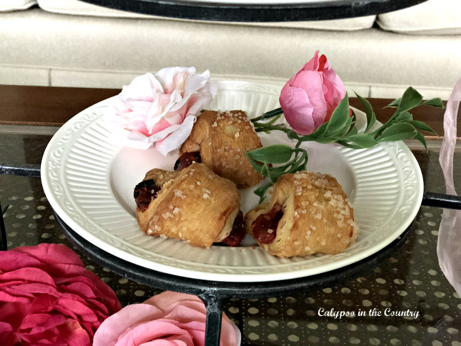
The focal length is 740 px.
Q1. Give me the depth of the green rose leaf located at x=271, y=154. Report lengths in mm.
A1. 502 mm or so.

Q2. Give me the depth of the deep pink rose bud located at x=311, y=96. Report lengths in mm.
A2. 571 mm or so.

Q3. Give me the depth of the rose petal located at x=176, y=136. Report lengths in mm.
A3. 563 mm or so.

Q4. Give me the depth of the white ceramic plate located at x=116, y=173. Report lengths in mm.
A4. 561 mm or so.

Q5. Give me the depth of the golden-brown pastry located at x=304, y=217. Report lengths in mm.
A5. 474 mm or so.

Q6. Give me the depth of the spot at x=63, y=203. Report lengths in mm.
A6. 493 mm or so.

